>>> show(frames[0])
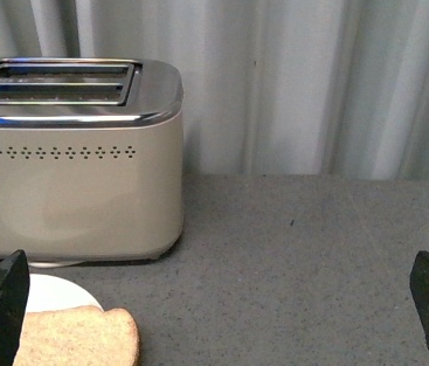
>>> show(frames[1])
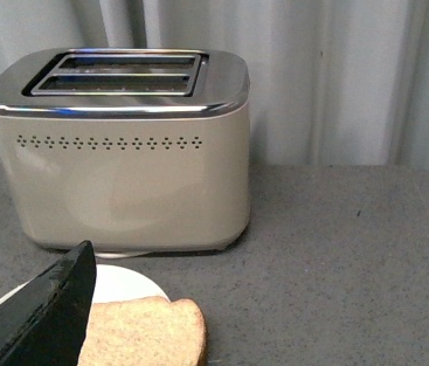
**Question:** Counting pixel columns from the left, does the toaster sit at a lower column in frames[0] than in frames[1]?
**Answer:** yes

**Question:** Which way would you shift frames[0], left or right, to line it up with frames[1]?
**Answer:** right

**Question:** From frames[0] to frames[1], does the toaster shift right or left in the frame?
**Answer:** right

